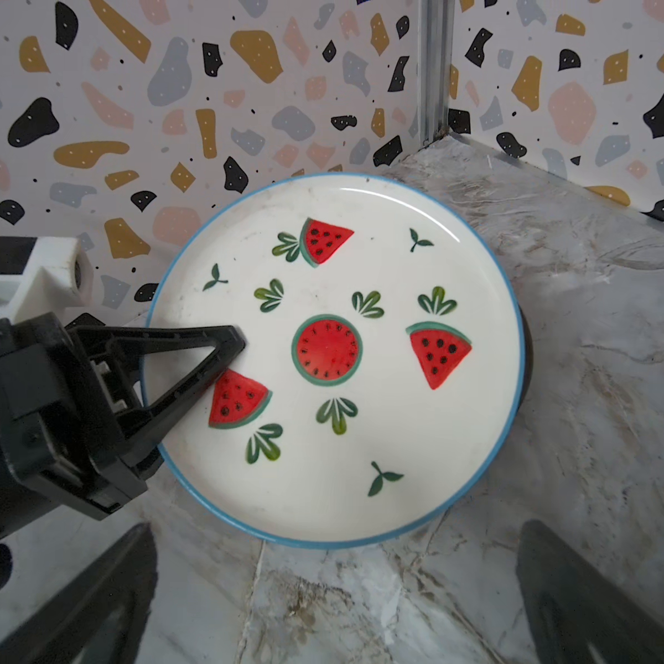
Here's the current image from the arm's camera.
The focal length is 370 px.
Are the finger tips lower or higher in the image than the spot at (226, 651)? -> higher
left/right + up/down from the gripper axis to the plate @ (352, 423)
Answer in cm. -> 0.9 cm to the right; 4.3 cm down
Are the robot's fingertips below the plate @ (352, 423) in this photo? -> yes
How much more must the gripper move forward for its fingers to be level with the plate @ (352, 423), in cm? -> 9.4 cm
